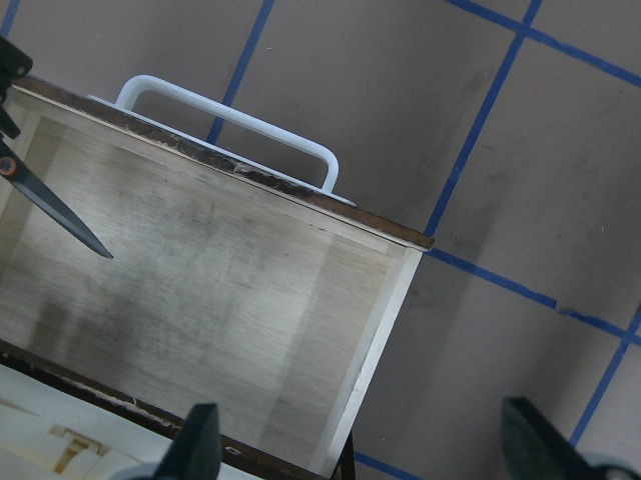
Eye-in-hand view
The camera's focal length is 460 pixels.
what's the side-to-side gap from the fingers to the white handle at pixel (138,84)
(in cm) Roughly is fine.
Left: 15cm

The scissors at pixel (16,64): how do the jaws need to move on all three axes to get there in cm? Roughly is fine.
Left: 18cm, up: 14cm, forward: 10cm

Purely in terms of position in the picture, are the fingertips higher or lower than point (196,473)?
Higher

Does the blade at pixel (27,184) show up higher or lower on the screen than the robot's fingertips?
Higher

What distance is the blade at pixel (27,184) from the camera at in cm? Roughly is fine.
Approx. 27cm

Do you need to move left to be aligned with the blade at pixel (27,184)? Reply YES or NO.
YES

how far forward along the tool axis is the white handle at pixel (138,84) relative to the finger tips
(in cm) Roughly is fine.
Approx. 19cm

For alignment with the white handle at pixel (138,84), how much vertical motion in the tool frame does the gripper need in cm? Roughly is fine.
Up: 15cm

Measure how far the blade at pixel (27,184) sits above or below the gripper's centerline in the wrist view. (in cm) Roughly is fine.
Up: 8cm

